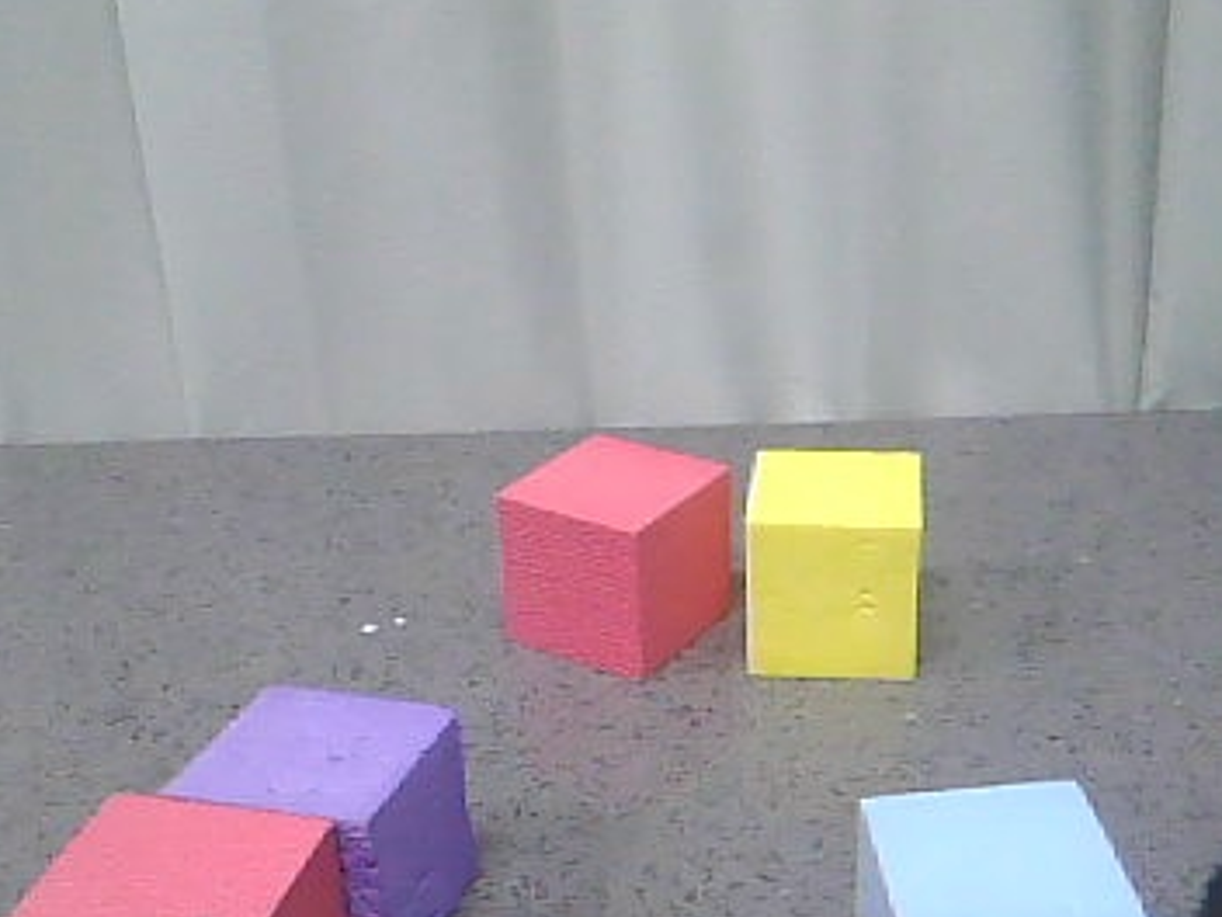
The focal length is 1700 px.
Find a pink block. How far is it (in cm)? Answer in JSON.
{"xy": [616, 536], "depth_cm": 57.6}
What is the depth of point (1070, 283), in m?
0.777
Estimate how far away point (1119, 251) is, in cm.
77.2
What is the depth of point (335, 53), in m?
0.706
